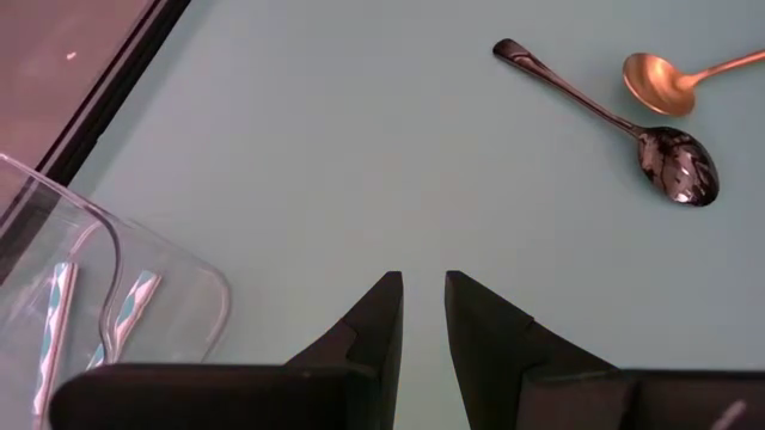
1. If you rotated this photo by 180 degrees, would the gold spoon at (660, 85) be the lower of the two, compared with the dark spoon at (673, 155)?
Yes
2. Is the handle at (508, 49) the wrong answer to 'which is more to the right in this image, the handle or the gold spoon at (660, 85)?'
Yes
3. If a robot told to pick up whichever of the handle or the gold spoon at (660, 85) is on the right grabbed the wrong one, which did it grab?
The handle
